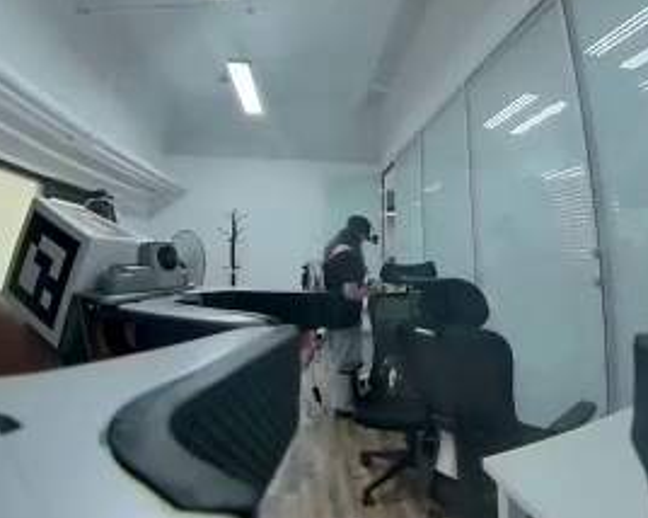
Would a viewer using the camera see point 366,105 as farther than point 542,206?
Yes

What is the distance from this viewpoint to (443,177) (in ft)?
8.87

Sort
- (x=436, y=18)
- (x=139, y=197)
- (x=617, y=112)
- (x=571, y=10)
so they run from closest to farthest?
(x=617, y=112) < (x=571, y=10) < (x=436, y=18) < (x=139, y=197)

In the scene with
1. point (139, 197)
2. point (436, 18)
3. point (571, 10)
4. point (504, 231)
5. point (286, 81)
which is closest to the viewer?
point (571, 10)

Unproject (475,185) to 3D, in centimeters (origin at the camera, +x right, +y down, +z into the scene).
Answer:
(92.4, -43.7, 210.6)

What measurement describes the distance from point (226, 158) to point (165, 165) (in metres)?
0.95

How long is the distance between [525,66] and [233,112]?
4.83 meters

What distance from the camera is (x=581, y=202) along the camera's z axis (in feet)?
3.68

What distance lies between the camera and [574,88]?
1.09 metres

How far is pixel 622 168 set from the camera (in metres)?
0.90

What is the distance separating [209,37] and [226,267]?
291.4 cm

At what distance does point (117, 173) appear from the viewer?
4470 millimetres

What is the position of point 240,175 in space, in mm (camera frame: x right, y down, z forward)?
(-1224, -1142, 5352)

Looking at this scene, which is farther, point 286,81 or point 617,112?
point 286,81

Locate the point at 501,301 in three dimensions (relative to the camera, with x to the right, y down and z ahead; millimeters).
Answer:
(909, 262, 1811)

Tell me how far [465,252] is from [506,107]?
3.292ft

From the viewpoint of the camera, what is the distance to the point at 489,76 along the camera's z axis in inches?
72.85

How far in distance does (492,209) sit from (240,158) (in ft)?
13.98

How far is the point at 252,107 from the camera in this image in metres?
4.43

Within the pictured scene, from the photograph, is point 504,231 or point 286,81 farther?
point 286,81

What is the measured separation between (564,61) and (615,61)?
32.1 cm

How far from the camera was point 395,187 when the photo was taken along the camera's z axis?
452.4 centimetres

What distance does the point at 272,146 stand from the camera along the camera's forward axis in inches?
209.95
